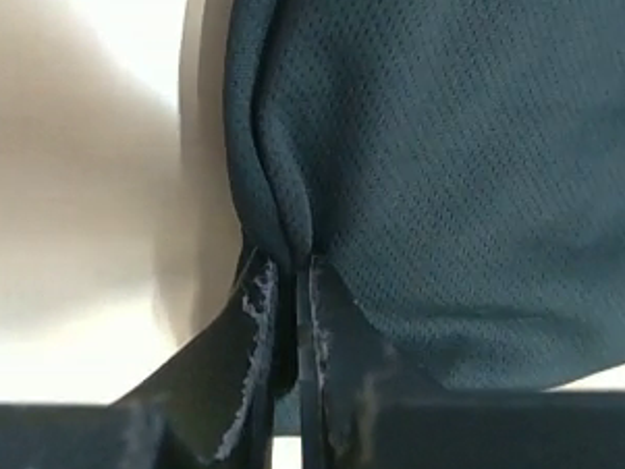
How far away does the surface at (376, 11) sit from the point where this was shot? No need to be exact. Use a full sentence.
Measured from the camera, the surface at (376, 11) is 0.13 metres away.
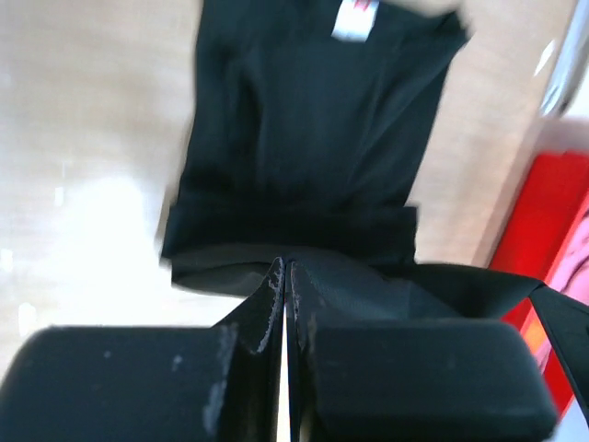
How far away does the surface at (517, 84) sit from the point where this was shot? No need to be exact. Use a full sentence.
Measured from the camera, the surface at (517, 84) is 0.38 metres away.
